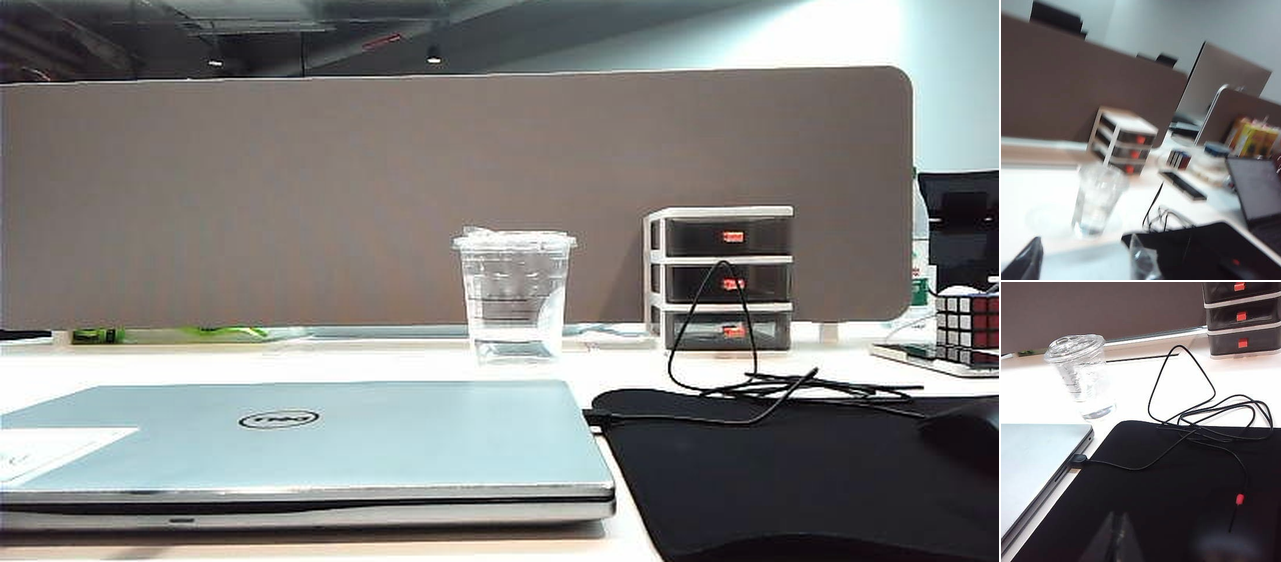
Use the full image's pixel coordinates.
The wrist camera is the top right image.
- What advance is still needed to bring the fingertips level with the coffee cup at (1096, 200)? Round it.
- about 29 centimetres
